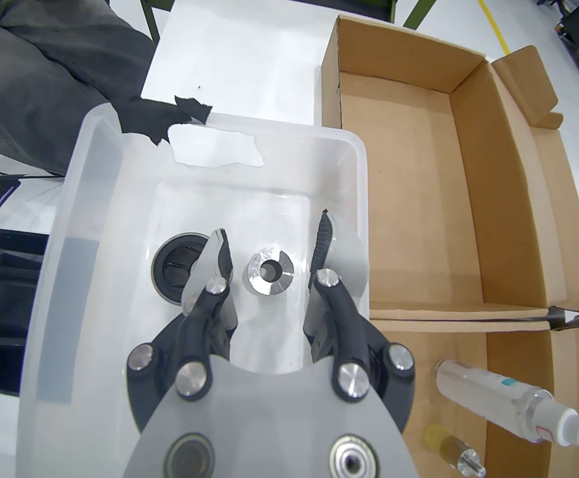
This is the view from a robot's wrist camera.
What's the camera's distance to the spot at pixel (123, 431)? Use centimetres.
18.0 cm.
Estimate the camera's range to the spot at pixel (206, 295). Use centimetres.
8.5 cm.
Is the spot at pixel (226, 204) farther from the camera than the spot at pixel (380, 85), or is it the other way around?
The spot at pixel (380, 85).
the camera and the spot at pixel (446, 289) less than 10 cm apart? (yes/no)
No.
Is the spot at pixel (81, 22) further back in the scene than the spot at pixel (471, 45)? (yes/no)
No.
